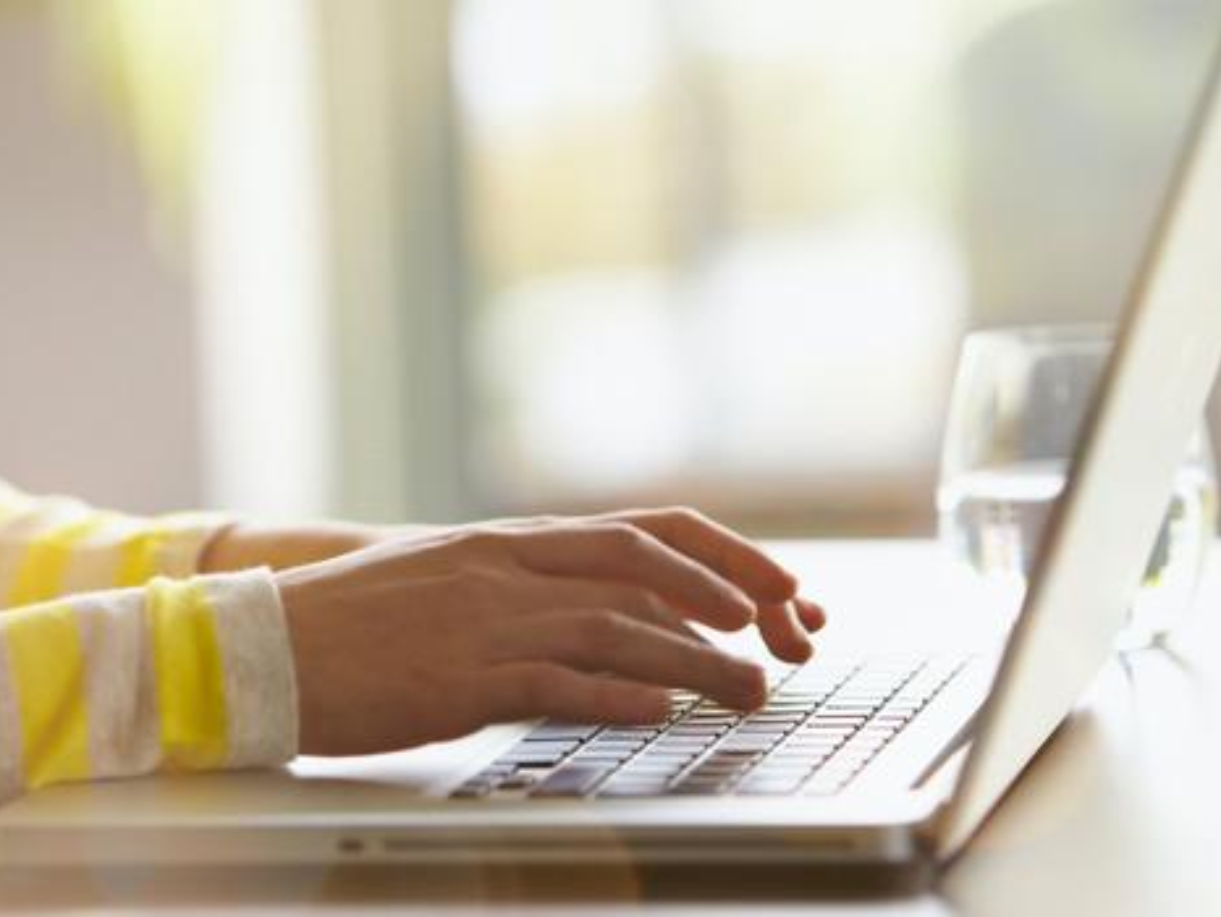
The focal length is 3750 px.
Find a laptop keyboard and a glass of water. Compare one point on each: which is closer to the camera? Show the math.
Laptop keyboard: pixel (727, 742), depth ≈ 117.8 cm
Glass of water: pixel (1033, 465), depth ≈ 146.8 cm
Compare the depths: 117.8 < 146.8
Closer to the camera: laptop keyboard
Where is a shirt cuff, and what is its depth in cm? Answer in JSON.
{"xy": [255, 669], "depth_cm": 117.6}
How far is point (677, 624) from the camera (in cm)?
121.8
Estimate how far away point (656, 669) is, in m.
1.20
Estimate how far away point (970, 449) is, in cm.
147.7
